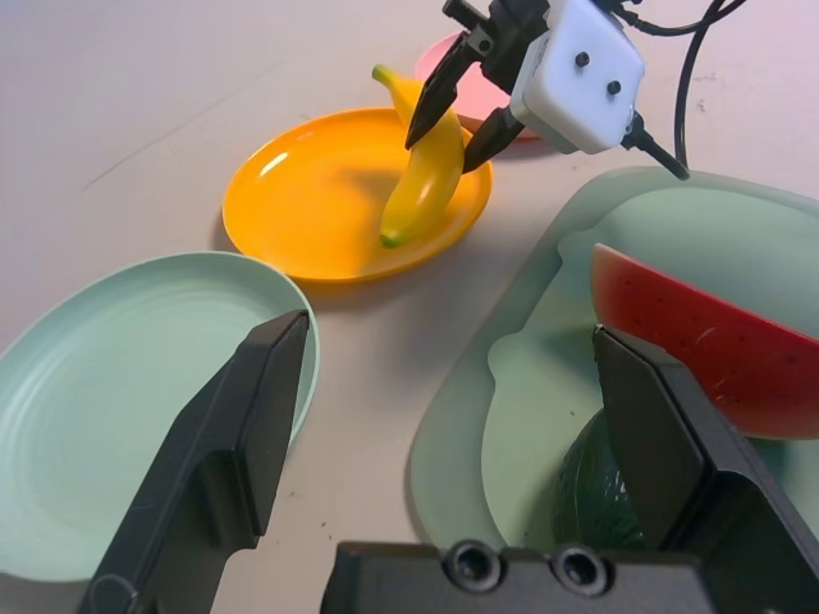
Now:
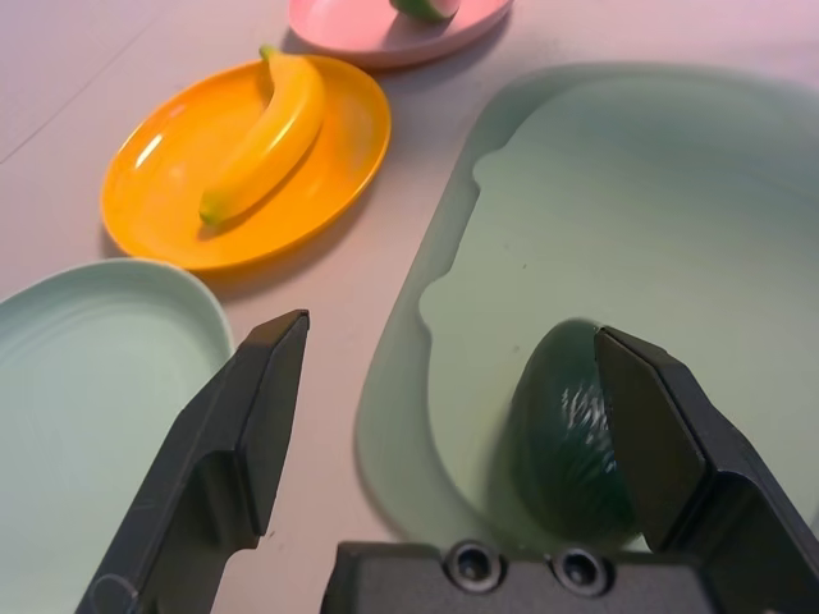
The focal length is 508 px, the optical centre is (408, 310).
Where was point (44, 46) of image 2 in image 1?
[197, 58]
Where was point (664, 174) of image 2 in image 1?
[739, 285]
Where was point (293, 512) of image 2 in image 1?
[341, 512]
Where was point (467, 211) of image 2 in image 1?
[547, 279]
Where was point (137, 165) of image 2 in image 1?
[261, 174]
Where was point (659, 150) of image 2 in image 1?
[738, 262]
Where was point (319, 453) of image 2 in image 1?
[374, 465]
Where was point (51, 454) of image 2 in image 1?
[139, 409]
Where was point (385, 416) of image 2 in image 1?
[441, 446]
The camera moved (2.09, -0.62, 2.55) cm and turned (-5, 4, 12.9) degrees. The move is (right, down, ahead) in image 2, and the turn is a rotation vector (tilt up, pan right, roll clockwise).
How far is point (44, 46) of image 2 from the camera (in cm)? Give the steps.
Same point in image 1: (197, 58)
Lens distortion: small
Without the rotation = (197, 58) rotated by (5, -4, -12.9) degrees = (82, 53)
Parallax in x = 82 - 44 = 38 px
Pixels from centre = 82 - 408 = -326 px
Depth = (focal length · move right - pixels from centre · move ahead) / parallax = (508 · 2.09 - (-326) · 2.55) / 38 = (1061.72 - (-831.3)) / 38 = 1893.02 / 38 = 49.8 cm
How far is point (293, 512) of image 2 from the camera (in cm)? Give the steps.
Same point in image 1: (341, 512)
Lens distortion: small
Without the rotation = (341, 512) rotated by (5, -4, -12.9) degrees = (349, 477)
Parallax in x = 349 - 293 = 56 px
Pixels from centre = 349 - 408 = -59 px
Depth = (focal length · move right - pixels from centre · move ahead) / parallax = (508 · 2.09 - (-59) · 2.55) / 56 = (1061.72 - (-150.45)) / 56 = 1212.17 / 56 = 21.6 cm
